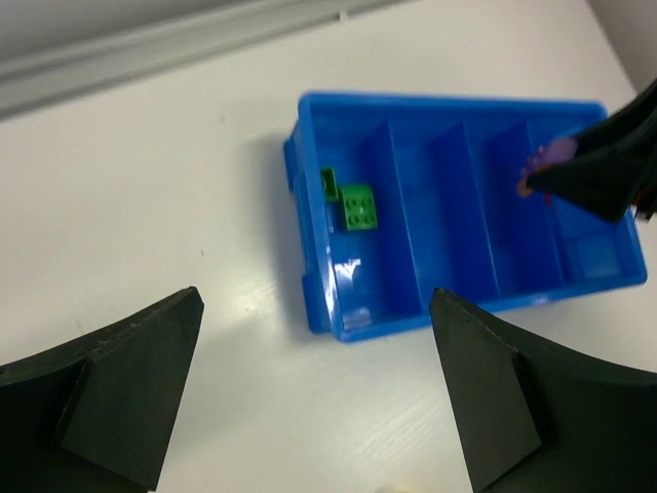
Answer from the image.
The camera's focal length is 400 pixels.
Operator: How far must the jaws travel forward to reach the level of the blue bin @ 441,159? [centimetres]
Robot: Approx. 26.5 centimetres.
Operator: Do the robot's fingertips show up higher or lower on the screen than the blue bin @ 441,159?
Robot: Lower.
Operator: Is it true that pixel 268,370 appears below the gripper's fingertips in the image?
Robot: Yes.
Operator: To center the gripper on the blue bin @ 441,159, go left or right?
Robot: Right.
